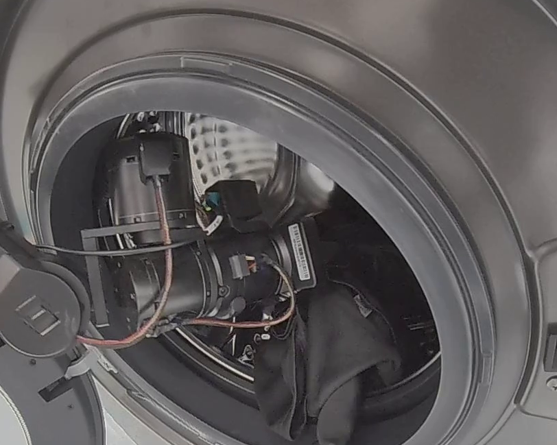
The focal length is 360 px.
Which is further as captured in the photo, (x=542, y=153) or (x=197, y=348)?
(x=197, y=348)

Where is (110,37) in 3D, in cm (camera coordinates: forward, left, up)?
(14.2, 7.2, 8.6)

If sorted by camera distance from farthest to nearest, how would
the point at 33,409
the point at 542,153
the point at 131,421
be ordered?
the point at 131,421 > the point at 33,409 > the point at 542,153

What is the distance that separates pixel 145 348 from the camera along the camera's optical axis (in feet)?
1.078

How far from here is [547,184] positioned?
10.1 centimetres

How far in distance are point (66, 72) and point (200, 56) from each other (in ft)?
0.290

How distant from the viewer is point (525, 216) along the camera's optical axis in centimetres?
10.8

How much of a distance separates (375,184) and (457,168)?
27 mm

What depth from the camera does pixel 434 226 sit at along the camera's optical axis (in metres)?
0.121

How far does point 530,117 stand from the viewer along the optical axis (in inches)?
3.72

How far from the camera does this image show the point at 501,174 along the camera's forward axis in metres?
0.107

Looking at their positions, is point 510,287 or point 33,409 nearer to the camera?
point 510,287

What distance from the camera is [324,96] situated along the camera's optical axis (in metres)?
0.117

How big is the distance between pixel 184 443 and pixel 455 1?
1.413ft

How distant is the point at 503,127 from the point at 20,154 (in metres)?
0.274

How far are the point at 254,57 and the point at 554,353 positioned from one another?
0.529 ft

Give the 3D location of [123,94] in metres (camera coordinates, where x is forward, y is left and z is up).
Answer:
(0.147, 0.067, 0.059)

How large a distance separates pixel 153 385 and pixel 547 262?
0.325 meters

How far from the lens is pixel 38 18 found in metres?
0.149

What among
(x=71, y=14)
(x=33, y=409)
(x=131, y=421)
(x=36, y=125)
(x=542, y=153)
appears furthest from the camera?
(x=131, y=421)

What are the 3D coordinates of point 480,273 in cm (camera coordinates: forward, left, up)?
(12.1, -7.4, -1.6)

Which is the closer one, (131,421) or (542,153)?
(542,153)

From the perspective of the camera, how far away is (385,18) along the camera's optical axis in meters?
0.100
